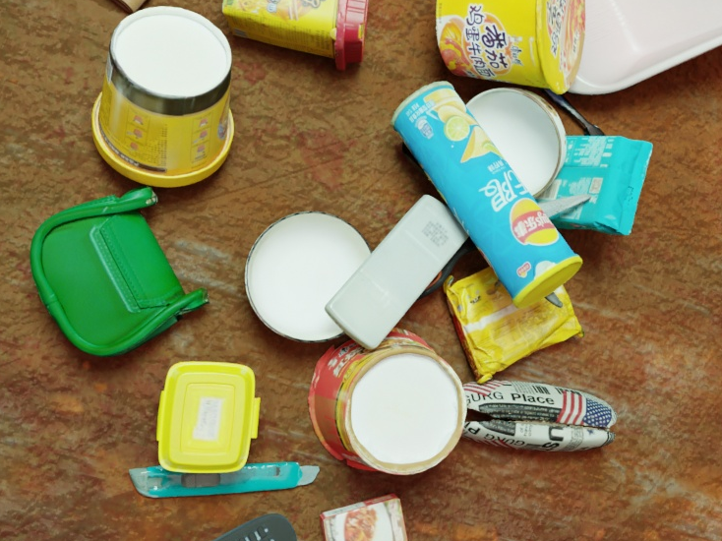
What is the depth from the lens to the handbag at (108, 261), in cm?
77.2
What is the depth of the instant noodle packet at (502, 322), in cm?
89.8
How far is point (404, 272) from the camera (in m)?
0.797
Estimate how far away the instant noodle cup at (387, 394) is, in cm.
81.9
